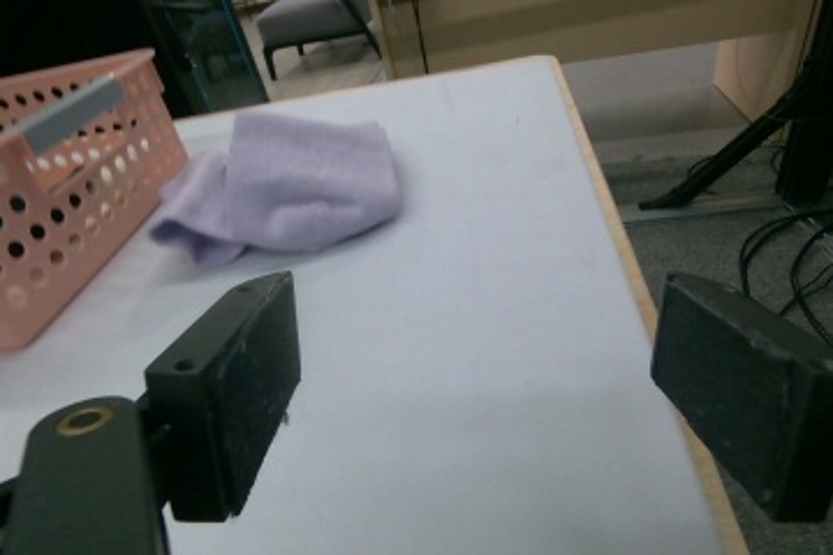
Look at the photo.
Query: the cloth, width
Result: 7.6 centimetres.
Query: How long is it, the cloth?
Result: 13.1 centimetres.
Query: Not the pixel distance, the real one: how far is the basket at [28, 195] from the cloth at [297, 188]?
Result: 12.5 centimetres.
